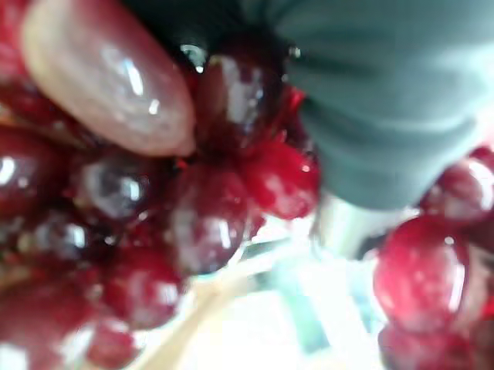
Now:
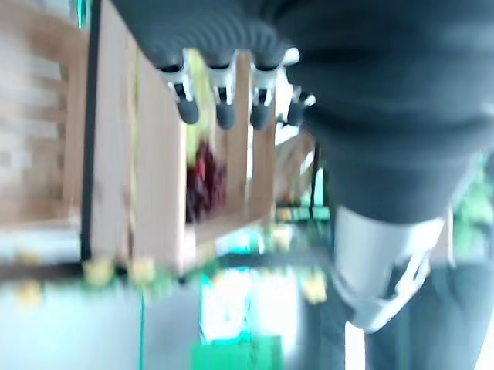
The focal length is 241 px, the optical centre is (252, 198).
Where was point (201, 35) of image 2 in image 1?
moved
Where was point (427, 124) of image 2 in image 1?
moved
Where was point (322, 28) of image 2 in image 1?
moved
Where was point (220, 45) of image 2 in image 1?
moved
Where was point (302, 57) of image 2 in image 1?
on the gripper
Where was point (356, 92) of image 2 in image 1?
on the gripper
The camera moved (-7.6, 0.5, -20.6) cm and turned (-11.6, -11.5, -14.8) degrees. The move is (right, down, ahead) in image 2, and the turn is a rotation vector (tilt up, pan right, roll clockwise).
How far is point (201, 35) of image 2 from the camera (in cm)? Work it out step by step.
Match in image 1: it moved, so can't triangulate
Estimated depth ≈ 8.2 cm
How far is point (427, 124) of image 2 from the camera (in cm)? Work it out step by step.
Match in image 1: it moved, so can't triangulate
Estimated depth ≈ 7.4 cm
